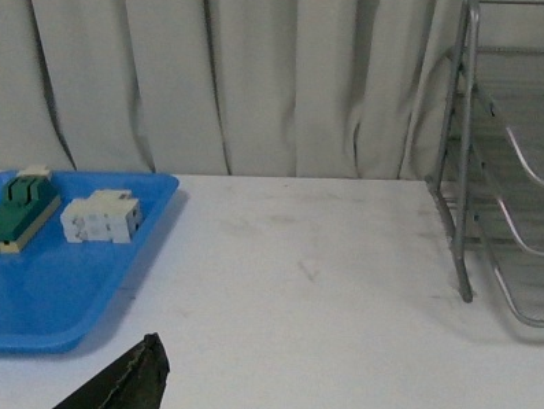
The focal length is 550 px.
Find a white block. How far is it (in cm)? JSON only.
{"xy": [102, 220], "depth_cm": 59.3}
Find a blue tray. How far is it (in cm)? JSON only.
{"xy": [17, 277], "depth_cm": 55.5}
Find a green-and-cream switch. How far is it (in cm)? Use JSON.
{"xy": [13, 212], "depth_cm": 60.8}
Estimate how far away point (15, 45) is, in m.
0.654
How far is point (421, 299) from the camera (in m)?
0.539
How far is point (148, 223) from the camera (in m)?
0.609
